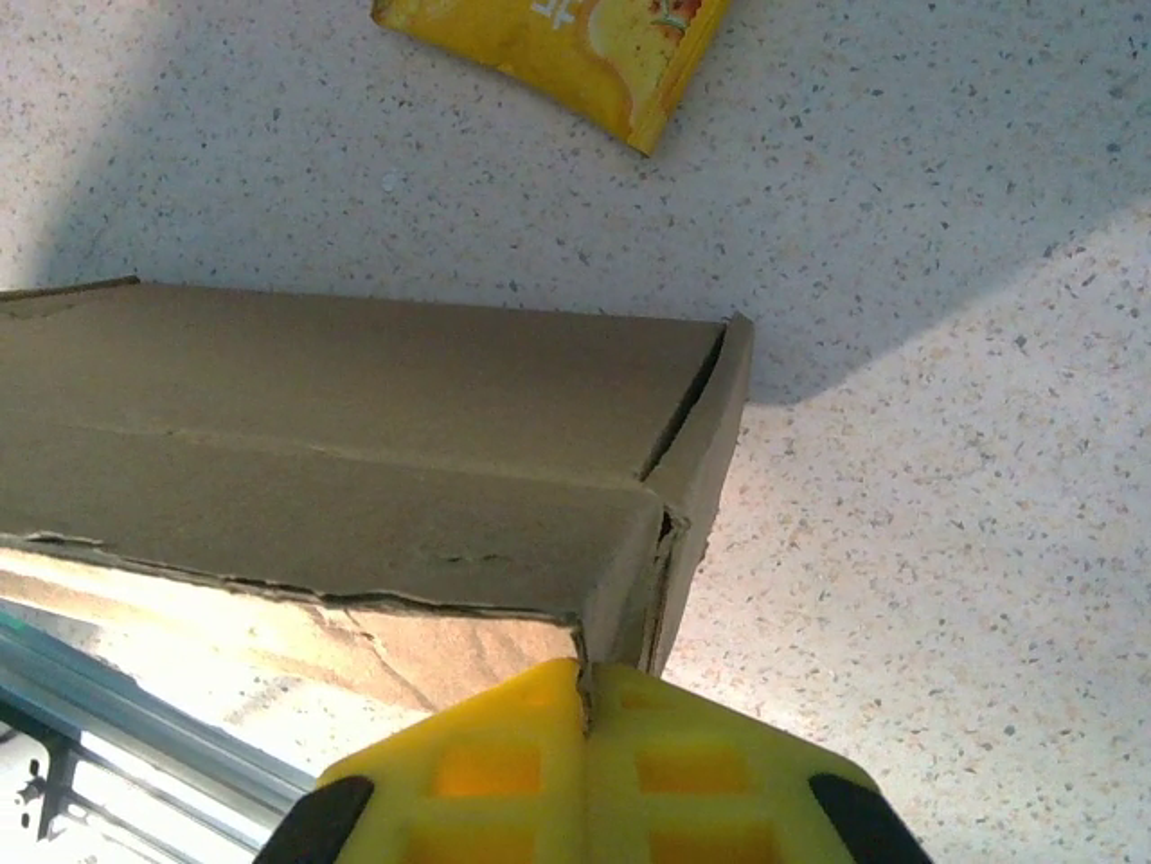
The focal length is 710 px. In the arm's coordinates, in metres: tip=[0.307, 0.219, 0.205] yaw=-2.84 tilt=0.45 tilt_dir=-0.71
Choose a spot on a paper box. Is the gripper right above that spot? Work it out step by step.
Paper box: pixel (362, 434)
Where the gripper would land: (709, 485)
Offset right in the image: about -0.057 m
Offset up in the image: about 0.032 m
Image right, in the arm's axes = (cos(yaw), sin(yaw)) = (cos(-2.84), sin(-2.84)) = (-0.955, -0.297)
Image up, in the arm's axes = (-sin(yaw), cos(yaw)) = (0.297, -0.955)
Move = offset right * image right + offset up * image up = -0.057 * (-0.955, -0.297) + 0.032 * (0.297, -0.955) = (0.064, -0.014) m
Goal = tip + move = (0.307, 0.219) + (0.064, -0.014) = (0.371, 0.205) m
Length of the move = sqrt(0.064^2 + (-0.014)^2) = 0.066 m
Lined up (within 0.02 m)? 0.066 >= 0.02, so no
